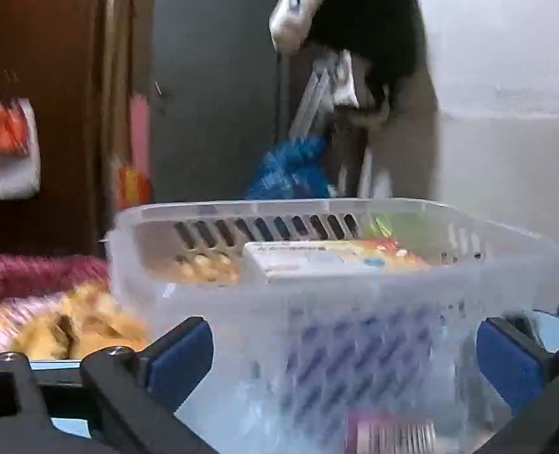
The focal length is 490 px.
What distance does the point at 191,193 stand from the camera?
9.158 feet

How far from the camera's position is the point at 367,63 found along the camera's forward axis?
1.42 meters

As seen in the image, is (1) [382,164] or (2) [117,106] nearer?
(1) [382,164]

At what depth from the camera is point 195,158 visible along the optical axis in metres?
2.76

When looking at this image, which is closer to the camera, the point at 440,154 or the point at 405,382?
the point at 405,382

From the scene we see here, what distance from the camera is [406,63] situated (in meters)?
1.39

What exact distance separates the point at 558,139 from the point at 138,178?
7.089 feet

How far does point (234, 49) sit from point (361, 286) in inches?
105.80

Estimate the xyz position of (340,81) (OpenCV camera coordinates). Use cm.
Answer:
(20.2, -50.1, 161.9)

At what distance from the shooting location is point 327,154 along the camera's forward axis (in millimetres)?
1937

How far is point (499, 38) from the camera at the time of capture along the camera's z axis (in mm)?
1063

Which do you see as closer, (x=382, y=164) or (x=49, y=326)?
(x=49, y=326)

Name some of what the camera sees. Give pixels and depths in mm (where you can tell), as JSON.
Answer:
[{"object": "translucent basket", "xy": [508, 267], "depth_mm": 257}, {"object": "medicine box", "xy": [318, 260]}, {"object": "brown wardrobe", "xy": [23, 25], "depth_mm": 2006}]

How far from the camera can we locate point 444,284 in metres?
0.24

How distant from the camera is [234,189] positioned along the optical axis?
2876 millimetres

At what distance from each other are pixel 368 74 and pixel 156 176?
1.61 m

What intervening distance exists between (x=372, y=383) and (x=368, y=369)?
0.46 inches

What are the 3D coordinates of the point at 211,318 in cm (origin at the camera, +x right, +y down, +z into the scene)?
(-3.0, 4.0, 20.9)
